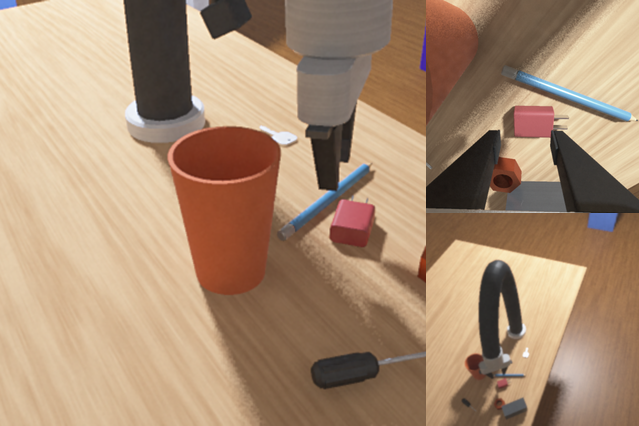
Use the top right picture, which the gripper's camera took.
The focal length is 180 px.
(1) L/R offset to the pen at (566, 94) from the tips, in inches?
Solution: Around 1.5 inches to the right.
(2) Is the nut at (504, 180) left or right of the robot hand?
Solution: Left, I think.
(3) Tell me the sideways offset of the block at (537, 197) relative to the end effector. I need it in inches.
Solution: Estimate: 0.6 inches to the right.
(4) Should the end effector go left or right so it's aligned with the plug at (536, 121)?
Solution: For the plug at (536, 121), it's right.
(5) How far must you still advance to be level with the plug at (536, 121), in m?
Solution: Close to 0.042 meters.
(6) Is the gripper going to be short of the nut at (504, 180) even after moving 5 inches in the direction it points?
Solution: no
